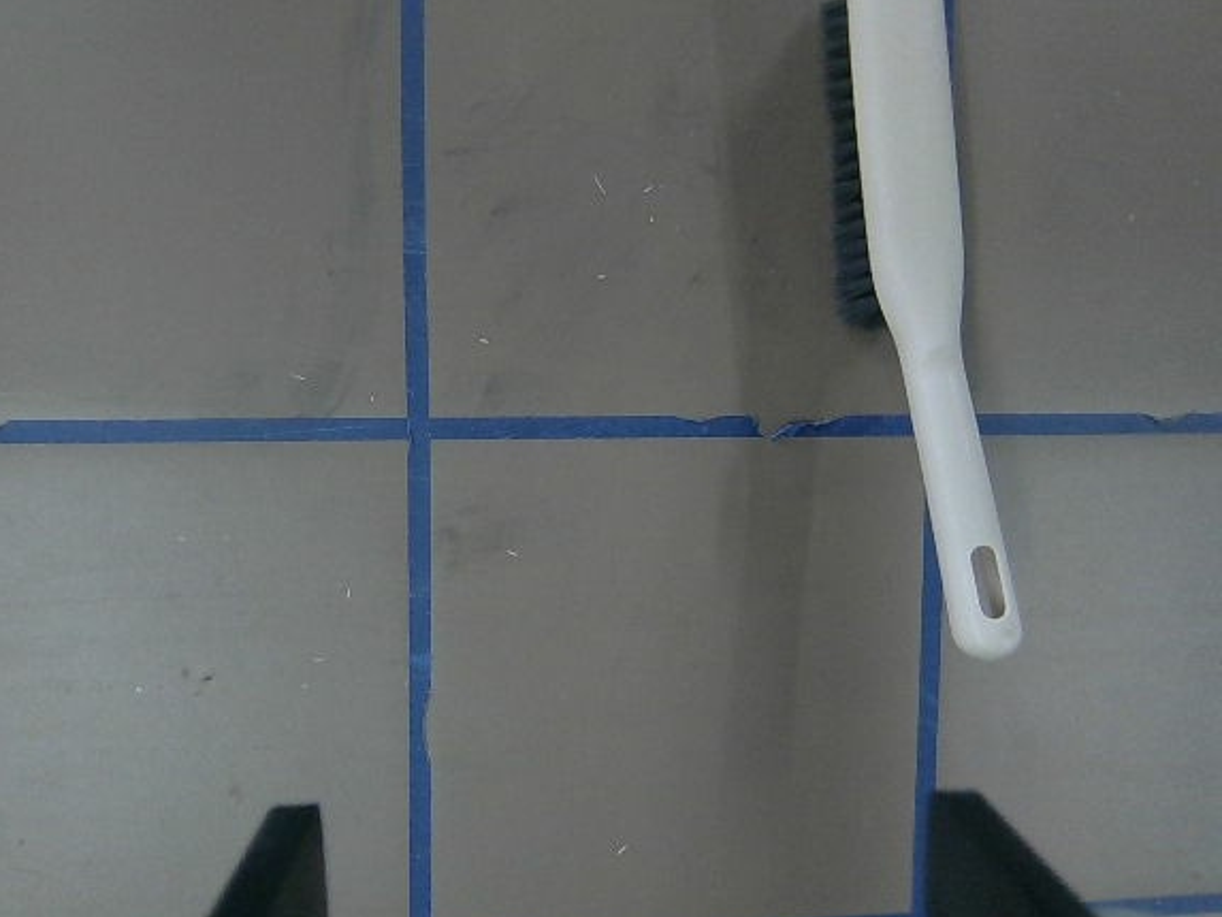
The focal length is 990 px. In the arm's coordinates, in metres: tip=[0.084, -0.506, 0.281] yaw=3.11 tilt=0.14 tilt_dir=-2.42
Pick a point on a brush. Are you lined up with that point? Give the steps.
Brush: at (913, 227)
Going straight down, the gripper lands at: (514, 587)
Gap right in the image ≈ 0.157 m
Gap up in the image ≈ 0.147 m
Image right, in the arm's axes = (cos(yaw), sin(yaw)) = (cos(3.11), sin(3.11)) = (-1.000, 0.032)
Image up, in the arm's axes = (-sin(yaw), cos(yaw)) = (-0.032, -1.000)
Move = gap right × image right + gap up × image up = 0.157 × (-1.000, 0.032) + 0.147 × (-0.032, -1.000) = (-0.162, -0.142) m
Target = tip + move = (0.084, -0.506) + (-0.162, -0.142) = (-0.078, -0.648) m
Length of the move = √((-0.162)² + (-0.142)²) = 0.215 m
Lined up (within 0.02 m)? 0.215 ≥ 0.02, so no
